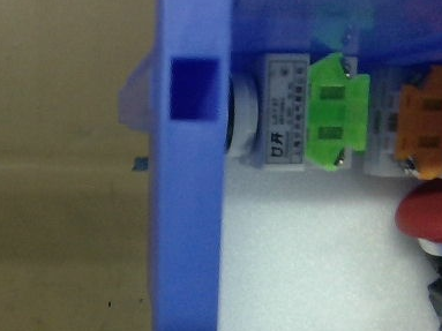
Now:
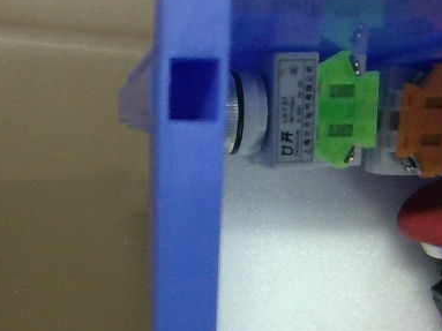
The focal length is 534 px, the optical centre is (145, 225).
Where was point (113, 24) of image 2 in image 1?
out of view
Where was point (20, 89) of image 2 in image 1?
out of view
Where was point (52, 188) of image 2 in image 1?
out of view
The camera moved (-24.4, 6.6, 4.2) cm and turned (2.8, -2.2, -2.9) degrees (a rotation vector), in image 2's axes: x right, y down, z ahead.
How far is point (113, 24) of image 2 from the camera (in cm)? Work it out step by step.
In image 1: out of view, so can't triangulate
Depth by eye ≈ 32.8 cm
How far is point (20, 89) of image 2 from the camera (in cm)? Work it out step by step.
In image 1: out of view, so can't triangulate
Depth by eye ≈ 33.5 cm
